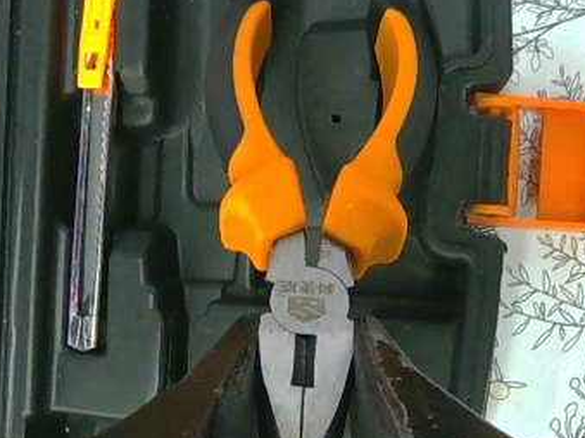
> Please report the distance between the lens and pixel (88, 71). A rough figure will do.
0.21 meters.
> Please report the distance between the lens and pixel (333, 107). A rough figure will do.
0.20 meters.
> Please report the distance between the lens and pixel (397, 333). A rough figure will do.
0.18 meters.
